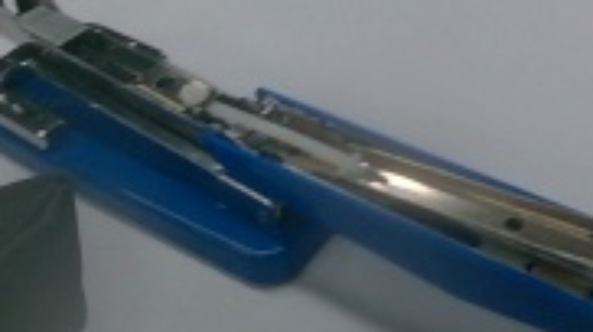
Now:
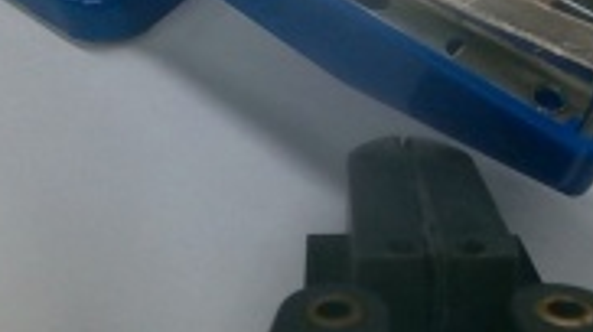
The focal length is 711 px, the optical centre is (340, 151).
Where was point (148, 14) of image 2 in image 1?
[300, 260]
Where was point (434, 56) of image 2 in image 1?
[519, 274]
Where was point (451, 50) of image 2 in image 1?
[528, 270]
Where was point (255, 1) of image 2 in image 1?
[391, 248]
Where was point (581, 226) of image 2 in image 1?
out of view
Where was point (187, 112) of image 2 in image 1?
[339, 327]
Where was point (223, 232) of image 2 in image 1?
out of view
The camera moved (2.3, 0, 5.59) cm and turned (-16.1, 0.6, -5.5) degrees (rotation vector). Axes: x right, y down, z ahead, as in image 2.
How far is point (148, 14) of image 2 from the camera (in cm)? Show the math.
Match in image 1: (300, 260)
Lens distortion: small
With the camera's turn undone = (300, 260) rotated by (16.1, -0.6, 5.5) degrees = (292, 54)
Parallax in x = 292 − 148 = 144 px
Pixels from centre = 292 − 340 = -48 px
Depth = (focal length × move right − pixels from centre × move ahead) ÷ parallax = (711 × 2.3 − (-48) × 5.59) ÷ 144 = (1635.3 − (-268.32)) ÷ 144 = 1903.62 ÷ 144 = 13.2 cm
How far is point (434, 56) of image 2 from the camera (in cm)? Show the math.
Match in image 1: (519, 274)
Lens distortion: small
With the camera's turn undone = (519, 274) rotated by (16.1, -0.6, 5.5) degrees = (506, 89)
Parallax in x = 506 − 434 = 72 px
Pixels from centre = 506 − 340 = 166 px
Depth = (focal length × move right − pixels from centre × move ahead) ÷ parallax = (711 × 2.3 − 166 × 5.59) ÷ 72 = (1635.3 − 927.94) ÷ 72 = 707.36 ÷ 72 = 9.8 cm
